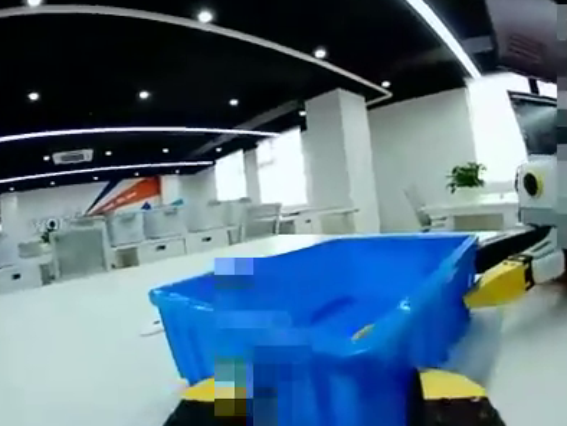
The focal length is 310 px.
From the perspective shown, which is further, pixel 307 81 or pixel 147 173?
pixel 147 173

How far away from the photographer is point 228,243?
2628mm

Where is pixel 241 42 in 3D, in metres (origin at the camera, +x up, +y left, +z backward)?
(2.041, 0.582, -3.223)

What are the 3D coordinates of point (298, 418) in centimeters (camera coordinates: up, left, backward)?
(-8.0, -0.3, -9.9)

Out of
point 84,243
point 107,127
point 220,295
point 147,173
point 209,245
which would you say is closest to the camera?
point 220,295

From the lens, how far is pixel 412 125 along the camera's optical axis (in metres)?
4.71

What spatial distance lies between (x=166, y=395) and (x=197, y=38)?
364.2 cm

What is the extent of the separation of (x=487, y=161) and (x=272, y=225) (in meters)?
3.52

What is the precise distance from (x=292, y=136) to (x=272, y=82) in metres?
1.61

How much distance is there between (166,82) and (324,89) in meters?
2.56

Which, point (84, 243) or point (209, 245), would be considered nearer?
point (84, 243)

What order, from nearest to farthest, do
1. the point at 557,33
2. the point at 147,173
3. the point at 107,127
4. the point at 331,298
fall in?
the point at 331,298, the point at 557,33, the point at 107,127, the point at 147,173

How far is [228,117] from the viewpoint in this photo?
558.2 cm

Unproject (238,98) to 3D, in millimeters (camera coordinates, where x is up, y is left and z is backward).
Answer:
(1918, 811, -4839)

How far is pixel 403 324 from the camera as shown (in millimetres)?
95

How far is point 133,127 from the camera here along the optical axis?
15.494 feet

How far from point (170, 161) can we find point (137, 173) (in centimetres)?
100.8

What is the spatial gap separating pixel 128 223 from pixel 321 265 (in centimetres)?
215.5

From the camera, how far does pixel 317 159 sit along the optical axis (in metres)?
4.85

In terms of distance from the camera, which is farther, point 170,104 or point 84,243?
point 170,104

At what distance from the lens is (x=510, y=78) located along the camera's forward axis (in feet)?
11.19

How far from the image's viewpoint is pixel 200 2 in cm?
235.7

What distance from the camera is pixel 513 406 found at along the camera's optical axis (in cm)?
10.0
